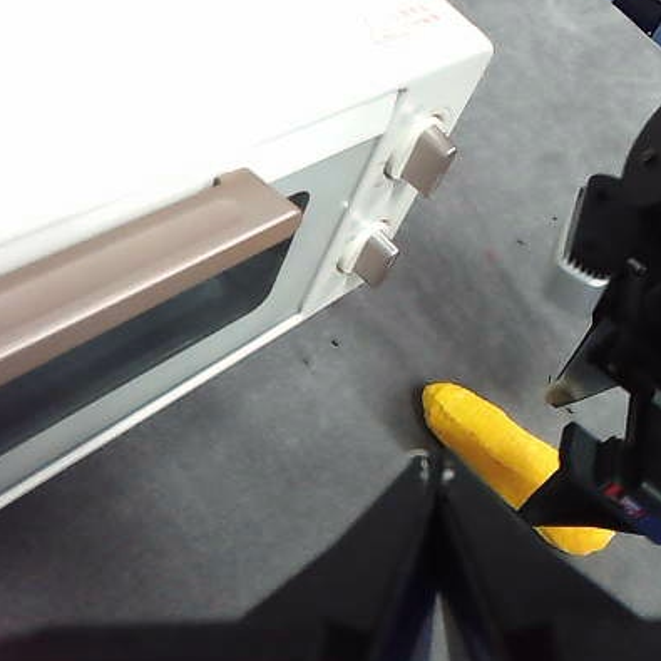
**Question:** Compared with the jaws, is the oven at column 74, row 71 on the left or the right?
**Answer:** left

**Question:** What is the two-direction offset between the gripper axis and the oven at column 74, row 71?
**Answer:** left 0.11 metres / up 0.06 metres

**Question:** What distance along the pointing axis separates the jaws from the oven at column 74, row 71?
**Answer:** ~0.14 metres

